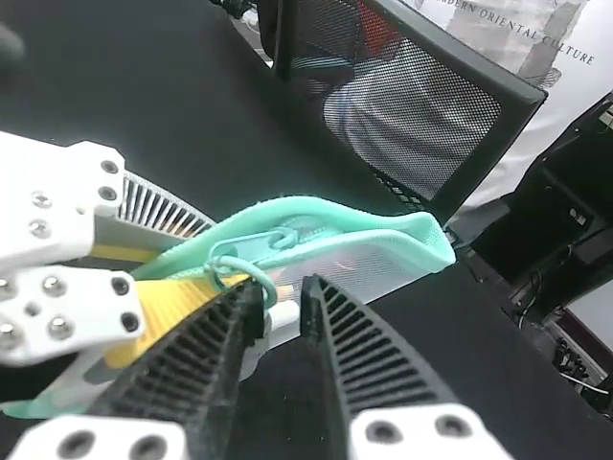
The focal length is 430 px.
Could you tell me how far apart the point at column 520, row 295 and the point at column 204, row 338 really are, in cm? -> Roughly 168.3 centimeters.
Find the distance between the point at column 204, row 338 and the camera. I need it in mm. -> Roughly 101 millimeters.
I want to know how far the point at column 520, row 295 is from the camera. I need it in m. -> Roughly 1.560 meters.
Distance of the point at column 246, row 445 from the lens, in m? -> Roughly 0.295 meters.
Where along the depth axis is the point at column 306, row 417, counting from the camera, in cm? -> Roughly 32.0 centimeters.
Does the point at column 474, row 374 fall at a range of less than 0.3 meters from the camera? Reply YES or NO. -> NO.
